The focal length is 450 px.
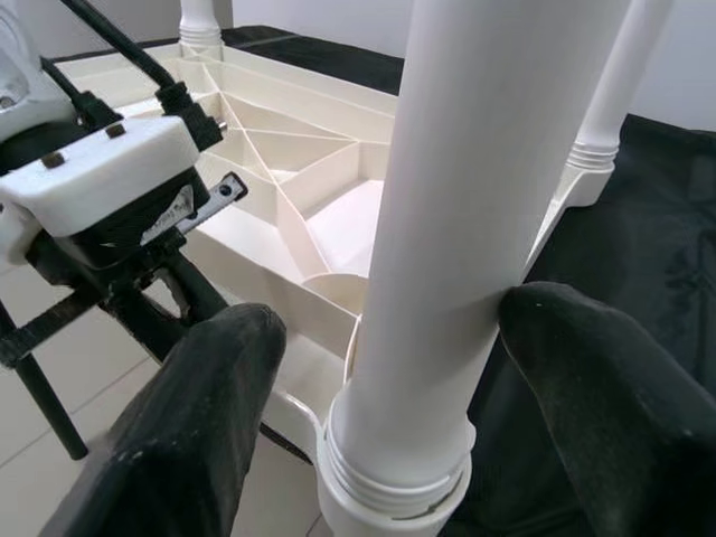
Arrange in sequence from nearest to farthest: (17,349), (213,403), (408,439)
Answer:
(213,403), (408,439), (17,349)

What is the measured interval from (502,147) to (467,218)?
14 millimetres

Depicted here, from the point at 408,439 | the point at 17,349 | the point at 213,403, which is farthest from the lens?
the point at 17,349

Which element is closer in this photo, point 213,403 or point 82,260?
point 213,403

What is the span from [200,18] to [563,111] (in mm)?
557

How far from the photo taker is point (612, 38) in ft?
0.240

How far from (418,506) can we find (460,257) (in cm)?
6.7

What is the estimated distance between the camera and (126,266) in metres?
0.156

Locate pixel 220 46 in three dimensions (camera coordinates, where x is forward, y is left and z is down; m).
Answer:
(0.545, 0.166, -0.260)

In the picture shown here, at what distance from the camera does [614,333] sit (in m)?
0.068

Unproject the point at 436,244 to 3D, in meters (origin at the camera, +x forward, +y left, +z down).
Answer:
(0.085, -0.015, -0.003)

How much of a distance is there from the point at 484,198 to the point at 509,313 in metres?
0.026

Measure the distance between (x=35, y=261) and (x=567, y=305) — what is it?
0.524ft

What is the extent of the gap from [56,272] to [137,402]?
115mm

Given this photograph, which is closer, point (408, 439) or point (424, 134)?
point (424, 134)

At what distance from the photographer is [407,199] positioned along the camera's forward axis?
85 millimetres

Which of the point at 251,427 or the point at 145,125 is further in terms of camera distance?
the point at 145,125

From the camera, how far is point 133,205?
0.129 meters

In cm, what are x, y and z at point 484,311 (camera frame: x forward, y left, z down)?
(9.3, -2.6, 1.0)

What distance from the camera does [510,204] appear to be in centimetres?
8.0

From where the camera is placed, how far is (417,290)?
9.0 centimetres

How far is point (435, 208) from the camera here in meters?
0.082

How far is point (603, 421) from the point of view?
6.5cm
